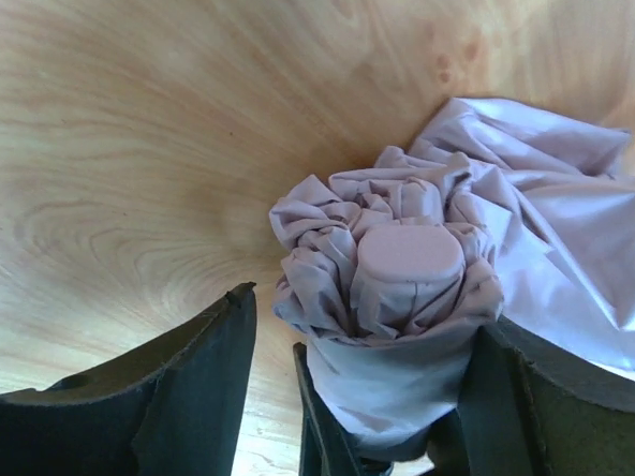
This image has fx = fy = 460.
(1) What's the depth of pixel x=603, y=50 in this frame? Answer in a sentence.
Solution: The estimated depth of pixel x=603, y=50 from the camera is 17 cm.
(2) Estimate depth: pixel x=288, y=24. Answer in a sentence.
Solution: From the lens, pixel x=288, y=24 is about 11 cm away.
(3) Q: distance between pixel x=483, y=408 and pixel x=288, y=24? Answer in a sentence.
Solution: Pixel x=288, y=24 lies at a distance from pixel x=483, y=408 of about 10 cm.
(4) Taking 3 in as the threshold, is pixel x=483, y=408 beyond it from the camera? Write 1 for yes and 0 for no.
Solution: 1
